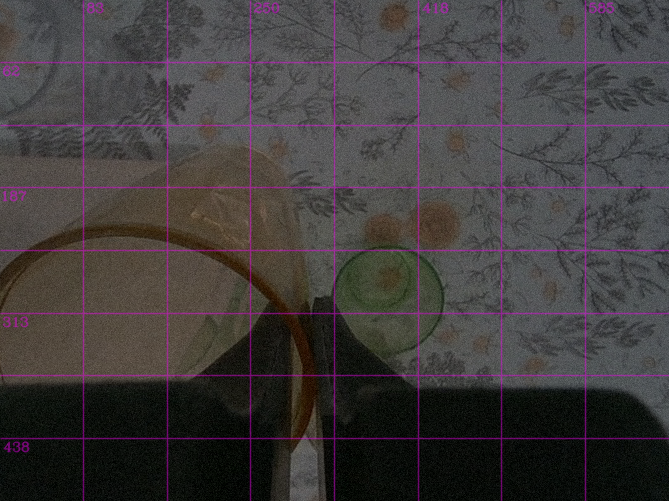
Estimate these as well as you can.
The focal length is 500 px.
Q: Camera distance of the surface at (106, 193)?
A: 39.3 centimetres.
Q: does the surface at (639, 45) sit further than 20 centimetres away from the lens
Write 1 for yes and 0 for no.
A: 1
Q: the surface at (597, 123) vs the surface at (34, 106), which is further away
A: The surface at (597, 123).
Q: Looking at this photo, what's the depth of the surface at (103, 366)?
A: 14.9 centimetres.
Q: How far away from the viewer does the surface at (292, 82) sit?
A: 38.1 centimetres.
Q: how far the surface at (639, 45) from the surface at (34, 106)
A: 41.5 centimetres.
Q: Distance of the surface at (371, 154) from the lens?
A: 38.9 centimetres.
